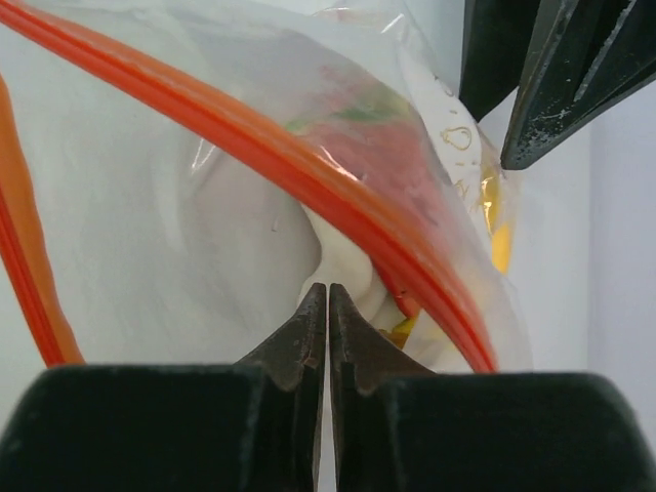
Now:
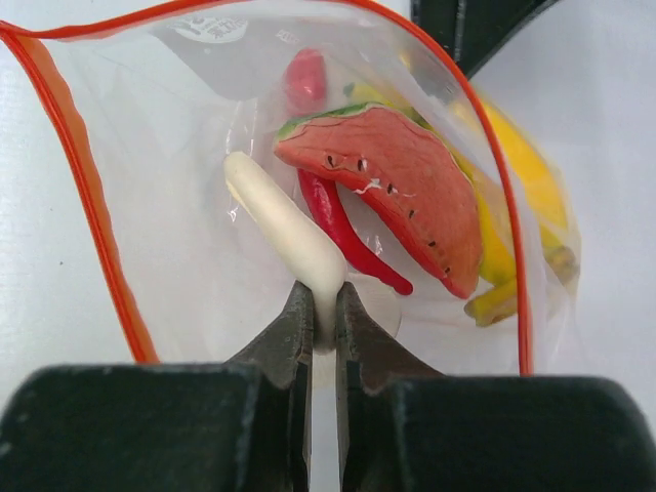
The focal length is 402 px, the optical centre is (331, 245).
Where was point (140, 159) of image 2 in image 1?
[103, 155]
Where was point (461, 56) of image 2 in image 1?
moved
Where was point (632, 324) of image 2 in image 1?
hidden
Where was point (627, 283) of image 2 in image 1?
[531, 342]
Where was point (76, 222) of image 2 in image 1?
out of view
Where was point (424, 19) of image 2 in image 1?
moved
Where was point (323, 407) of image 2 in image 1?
hidden
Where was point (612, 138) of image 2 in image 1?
[535, 211]
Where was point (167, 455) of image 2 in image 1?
on the gripper
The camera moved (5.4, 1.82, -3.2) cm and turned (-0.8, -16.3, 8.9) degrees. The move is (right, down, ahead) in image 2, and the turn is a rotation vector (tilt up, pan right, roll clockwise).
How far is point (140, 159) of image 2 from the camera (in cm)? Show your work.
In image 1: (103, 155)
Lens distortion: small
Without the rotation = (103, 155) rotated by (0.8, 16.3, -8.9) degrees = (226, 184)
Shift in x = 226 - 140 = 86 px
Pixels from centre = 226 - 331 = -105 px
Depth = (focal length · move right - pixels from centre · move ahead) / shift = (402 · 5.4 - (-105) · (-3.2)) / 86 = (2170.8 - 336) / 86 = 1834.8 / 86 = 21.3 cm
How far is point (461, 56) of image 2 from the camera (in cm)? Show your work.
In image 1: it moved, so can't triangulate
Depth by eye ≈ 20.2 cm
